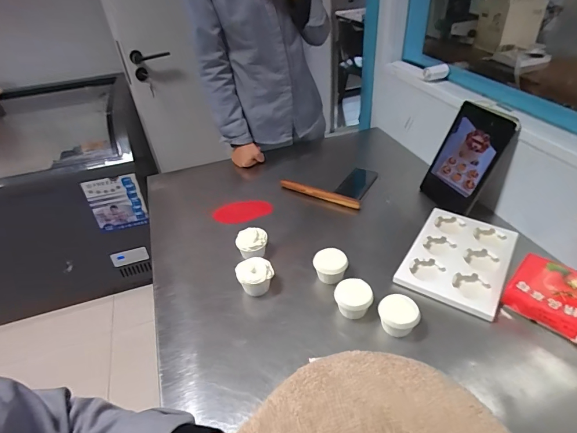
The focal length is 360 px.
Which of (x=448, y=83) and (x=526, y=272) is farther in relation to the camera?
(x=448, y=83)

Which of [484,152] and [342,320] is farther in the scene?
[484,152]

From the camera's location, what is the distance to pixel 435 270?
733 mm

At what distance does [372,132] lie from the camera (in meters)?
1.233

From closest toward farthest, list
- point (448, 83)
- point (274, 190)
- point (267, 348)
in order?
point (267, 348), point (448, 83), point (274, 190)

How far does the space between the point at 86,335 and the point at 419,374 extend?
157.5 cm

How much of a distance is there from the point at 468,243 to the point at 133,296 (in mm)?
1538

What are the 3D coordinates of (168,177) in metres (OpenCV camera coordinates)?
(-0.407, -0.130, 1.227)

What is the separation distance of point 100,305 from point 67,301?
0.169 metres

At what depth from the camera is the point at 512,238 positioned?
0.769 m

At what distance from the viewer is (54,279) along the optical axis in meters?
1.624

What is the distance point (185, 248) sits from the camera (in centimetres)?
84.7

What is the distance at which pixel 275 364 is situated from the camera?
1.959 ft

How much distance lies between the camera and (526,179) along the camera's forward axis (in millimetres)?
788

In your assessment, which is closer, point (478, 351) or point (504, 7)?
point (478, 351)

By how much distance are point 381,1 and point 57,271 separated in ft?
5.377

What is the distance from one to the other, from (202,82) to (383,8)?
55.5 cm

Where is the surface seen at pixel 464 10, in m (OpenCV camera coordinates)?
(0.980, -1.152, 2.028)

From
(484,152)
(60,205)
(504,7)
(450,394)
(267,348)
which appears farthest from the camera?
(504,7)

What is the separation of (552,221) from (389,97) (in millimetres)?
600

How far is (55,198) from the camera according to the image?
1.450 m

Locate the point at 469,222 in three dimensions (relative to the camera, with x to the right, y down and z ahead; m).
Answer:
(0.406, 0.012, 0.815)

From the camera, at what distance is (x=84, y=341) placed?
1.562 metres
